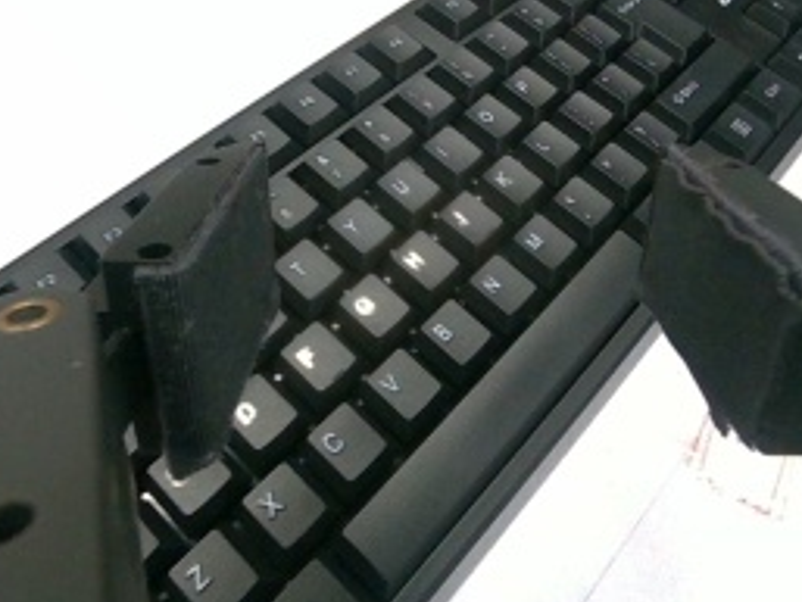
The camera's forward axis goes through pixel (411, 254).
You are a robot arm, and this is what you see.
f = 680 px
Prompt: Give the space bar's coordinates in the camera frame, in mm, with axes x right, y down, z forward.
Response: (-4, 60, 144)

